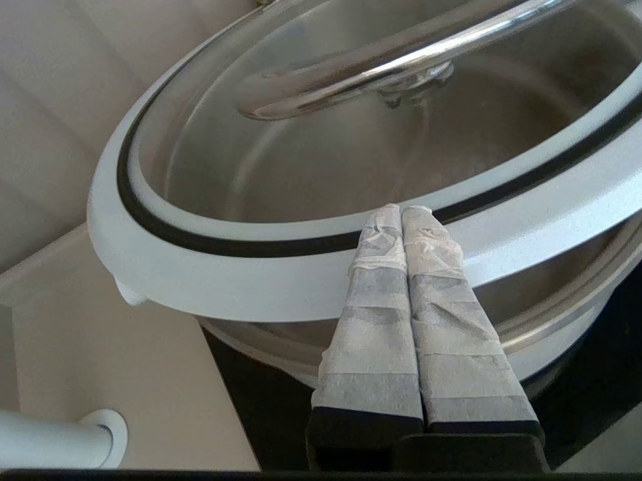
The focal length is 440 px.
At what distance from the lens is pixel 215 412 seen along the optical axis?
32.8 centimetres

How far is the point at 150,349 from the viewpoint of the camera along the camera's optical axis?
0.376 m

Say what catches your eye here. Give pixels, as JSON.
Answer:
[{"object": "pot", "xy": [558, 347]}]

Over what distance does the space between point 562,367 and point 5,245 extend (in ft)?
1.594

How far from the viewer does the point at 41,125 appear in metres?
0.371

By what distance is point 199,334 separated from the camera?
1.206 feet

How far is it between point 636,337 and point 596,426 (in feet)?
0.211

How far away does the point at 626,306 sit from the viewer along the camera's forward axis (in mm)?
268

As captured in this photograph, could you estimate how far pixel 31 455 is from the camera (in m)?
0.290

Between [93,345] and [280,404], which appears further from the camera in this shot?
[93,345]

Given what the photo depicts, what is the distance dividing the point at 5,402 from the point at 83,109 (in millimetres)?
252

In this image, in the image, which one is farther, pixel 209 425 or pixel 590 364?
pixel 209 425

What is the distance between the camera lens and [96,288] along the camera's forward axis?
0.429 meters

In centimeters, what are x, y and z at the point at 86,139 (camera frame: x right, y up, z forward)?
(-20.0, 8.7, 39.4)

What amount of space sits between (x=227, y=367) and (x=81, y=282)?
0.631 feet

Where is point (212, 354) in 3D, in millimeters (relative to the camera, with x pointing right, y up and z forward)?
(-85, -91, 354)

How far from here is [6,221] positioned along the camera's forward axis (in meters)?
0.416
